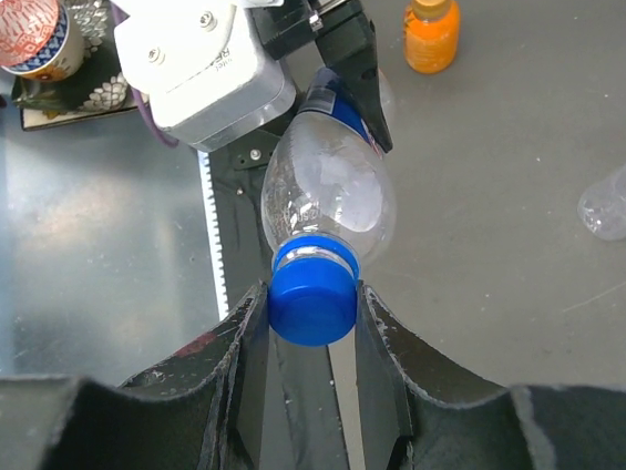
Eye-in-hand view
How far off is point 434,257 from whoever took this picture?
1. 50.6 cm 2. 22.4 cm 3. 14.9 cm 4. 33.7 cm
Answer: 1.
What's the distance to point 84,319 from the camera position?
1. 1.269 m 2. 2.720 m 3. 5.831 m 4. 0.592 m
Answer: 4.
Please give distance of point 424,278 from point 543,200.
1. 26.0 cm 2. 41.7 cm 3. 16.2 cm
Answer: 3.
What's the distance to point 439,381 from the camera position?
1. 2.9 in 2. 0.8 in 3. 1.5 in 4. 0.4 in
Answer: 1.
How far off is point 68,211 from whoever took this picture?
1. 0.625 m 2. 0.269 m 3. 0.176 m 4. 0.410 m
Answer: 1.
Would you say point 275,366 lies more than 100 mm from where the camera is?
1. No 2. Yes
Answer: 1.
